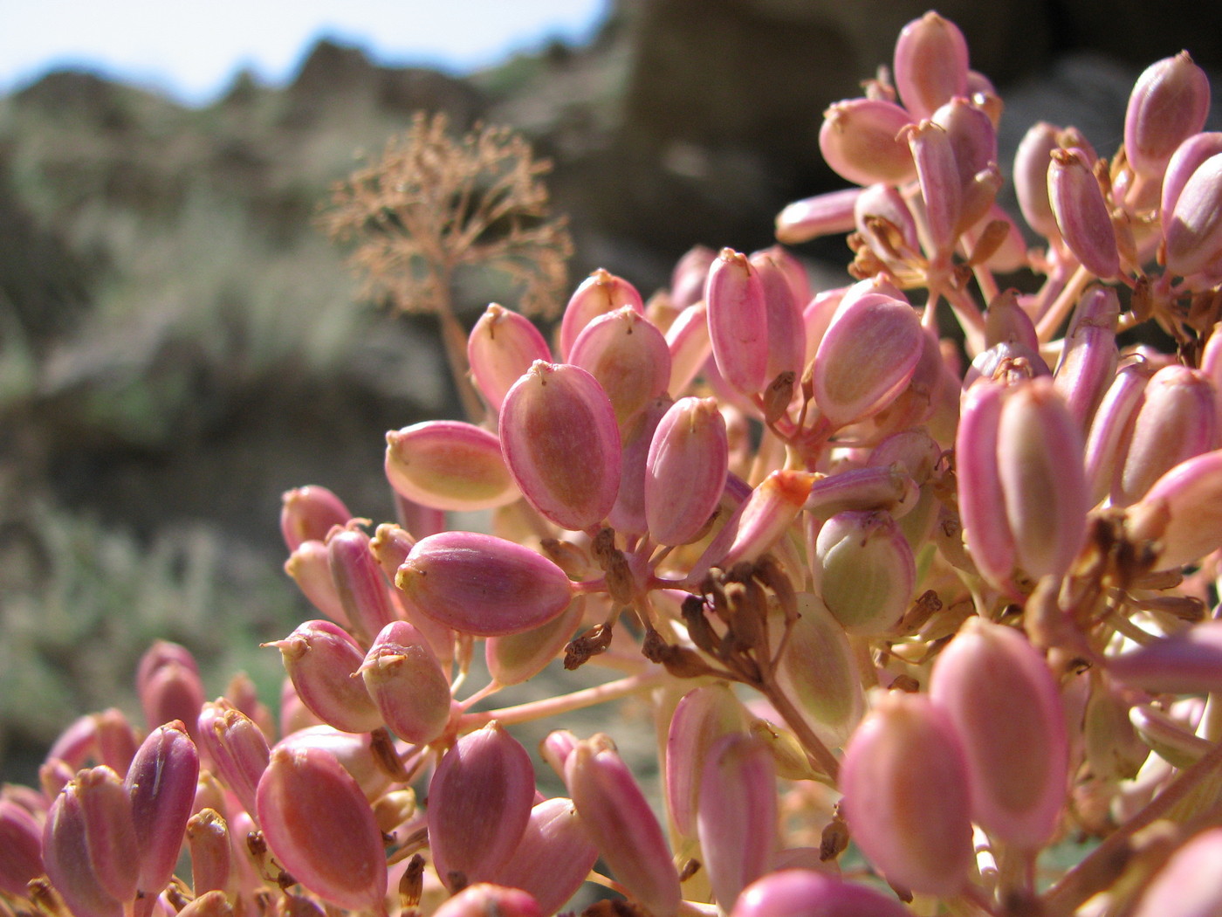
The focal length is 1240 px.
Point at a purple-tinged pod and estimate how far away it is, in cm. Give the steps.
Position in the image: (1005, 730)
Edges: (975, 617), (1039, 847)
Size in the image = sqrt((1039 - 975)^2 + (847 - 617)^2) = 239 px
True size: about 1.1 cm
Depth = focal length * true size / size in the image = 1240 * 1.1 / 239 = 5.7 cm
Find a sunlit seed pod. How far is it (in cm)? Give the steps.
Position in the image: (483, 583)
Edges: (399, 568), (571, 598)
Size in the image = sqrt((571 - 399)^2 + (598 - 568)^2) = 175 px
True size: about 1.0 cm
Depth = focal length * true size / size in the image = 1240 * 1.0 / 175 = 7.1 cm
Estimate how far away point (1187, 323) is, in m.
0.09
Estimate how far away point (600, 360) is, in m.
0.08
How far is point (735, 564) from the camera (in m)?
0.07
